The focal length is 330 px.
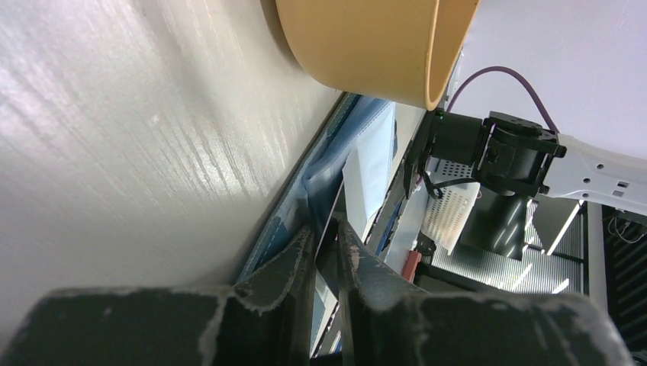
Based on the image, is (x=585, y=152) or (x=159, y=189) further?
(x=585, y=152)

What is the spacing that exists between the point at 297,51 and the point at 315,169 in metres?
0.05

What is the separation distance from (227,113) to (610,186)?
410 millimetres

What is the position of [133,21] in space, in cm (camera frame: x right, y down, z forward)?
(-3.3, -2.7, 5.5)

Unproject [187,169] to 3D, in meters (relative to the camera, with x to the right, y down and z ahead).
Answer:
(-0.032, -0.003, 0.075)

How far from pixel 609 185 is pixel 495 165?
10.9 cm

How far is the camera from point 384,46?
0.244ft

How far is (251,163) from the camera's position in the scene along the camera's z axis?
0.10 metres

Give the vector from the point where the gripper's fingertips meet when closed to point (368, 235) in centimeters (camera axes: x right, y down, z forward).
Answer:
(3.7, 2.8, 14.6)

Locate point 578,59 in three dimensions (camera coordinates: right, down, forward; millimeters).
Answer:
(448, -223, 584)

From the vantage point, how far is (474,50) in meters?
0.65

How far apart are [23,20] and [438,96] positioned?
0.328 feet

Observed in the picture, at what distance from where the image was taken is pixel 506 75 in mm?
655

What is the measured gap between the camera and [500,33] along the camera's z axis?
1.998 ft

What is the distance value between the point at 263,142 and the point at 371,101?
65mm

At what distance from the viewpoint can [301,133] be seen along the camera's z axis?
12.2cm

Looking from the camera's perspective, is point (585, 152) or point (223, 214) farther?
point (585, 152)

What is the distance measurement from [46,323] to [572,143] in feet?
1.45

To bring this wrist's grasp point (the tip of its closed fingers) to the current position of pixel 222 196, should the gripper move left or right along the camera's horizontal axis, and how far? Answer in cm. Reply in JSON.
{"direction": "left", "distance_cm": 2.7}

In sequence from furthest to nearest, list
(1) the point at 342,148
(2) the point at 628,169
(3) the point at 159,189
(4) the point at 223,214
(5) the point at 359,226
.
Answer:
(2) the point at 628,169, (5) the point at 359,226, (1) the point at 342,148, (4) the point at 223,214, (3) the point at 159,189

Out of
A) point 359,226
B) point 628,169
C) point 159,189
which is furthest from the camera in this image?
point 628,169

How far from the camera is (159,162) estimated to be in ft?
0.22

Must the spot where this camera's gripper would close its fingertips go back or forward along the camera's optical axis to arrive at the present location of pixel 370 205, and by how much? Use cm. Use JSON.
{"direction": "forward", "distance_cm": 4.3}

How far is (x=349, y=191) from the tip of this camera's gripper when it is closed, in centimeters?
1.9

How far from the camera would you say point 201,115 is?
0.07 meters

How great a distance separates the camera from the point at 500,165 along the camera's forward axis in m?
0.38
